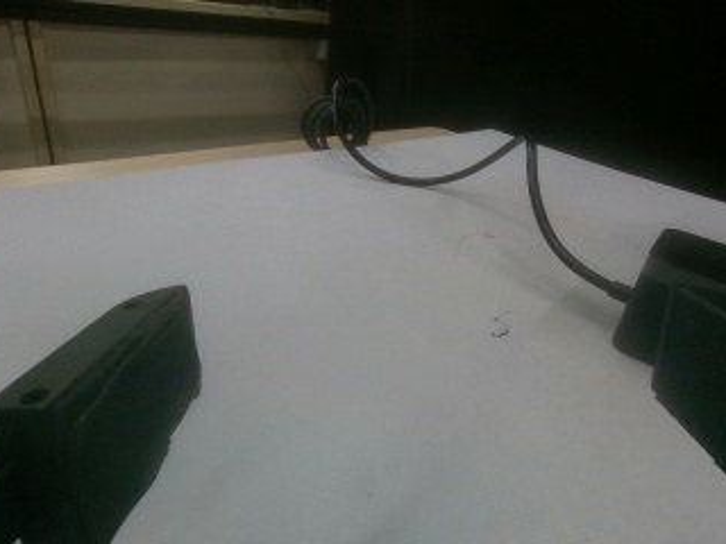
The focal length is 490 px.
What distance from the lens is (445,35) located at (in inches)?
44.28

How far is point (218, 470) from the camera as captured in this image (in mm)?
173

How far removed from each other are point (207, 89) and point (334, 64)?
410 millimetres

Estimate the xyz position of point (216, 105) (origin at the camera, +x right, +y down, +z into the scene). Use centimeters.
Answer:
(-45.8, -52.3, 155.5)

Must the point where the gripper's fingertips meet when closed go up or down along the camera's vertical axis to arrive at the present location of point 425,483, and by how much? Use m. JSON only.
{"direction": "down", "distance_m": 0.070}

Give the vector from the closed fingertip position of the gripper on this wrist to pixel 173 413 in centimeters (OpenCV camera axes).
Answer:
(-4.3, 1.5, -3.3)

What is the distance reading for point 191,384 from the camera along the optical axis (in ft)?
0.283

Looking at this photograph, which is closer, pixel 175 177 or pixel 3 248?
pixel 3 248

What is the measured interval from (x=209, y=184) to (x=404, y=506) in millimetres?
305

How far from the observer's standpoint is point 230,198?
0.380 meters

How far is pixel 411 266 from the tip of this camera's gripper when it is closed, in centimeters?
20.8

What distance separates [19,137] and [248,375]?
4.477ft

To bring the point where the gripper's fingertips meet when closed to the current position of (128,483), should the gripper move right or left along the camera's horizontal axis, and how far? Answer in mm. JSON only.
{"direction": "left", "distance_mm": 45}

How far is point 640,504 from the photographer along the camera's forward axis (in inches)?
7.10

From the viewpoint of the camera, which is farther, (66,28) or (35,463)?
(66,28)

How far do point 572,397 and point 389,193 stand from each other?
0.248 m

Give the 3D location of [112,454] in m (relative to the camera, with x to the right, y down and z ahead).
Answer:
(-0.032, 0.024, 0.064)

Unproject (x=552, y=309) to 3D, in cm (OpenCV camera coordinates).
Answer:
(11.5, 2.3, 29.5)

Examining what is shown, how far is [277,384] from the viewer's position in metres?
0.214

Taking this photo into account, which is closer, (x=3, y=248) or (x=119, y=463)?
(x=119, y=463)

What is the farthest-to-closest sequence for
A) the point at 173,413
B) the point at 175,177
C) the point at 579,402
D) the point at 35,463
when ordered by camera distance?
the point at 175,177, the point at 579,402, the point at 173,413, the point at 35,463

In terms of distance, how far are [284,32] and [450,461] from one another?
62.88 inches

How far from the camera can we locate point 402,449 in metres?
0.190

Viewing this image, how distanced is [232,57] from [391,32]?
0.522 meters

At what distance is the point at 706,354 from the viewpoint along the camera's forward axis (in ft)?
0.250

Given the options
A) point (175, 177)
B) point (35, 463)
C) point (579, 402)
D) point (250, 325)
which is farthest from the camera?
point (175, 177)

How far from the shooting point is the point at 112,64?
1.317 m
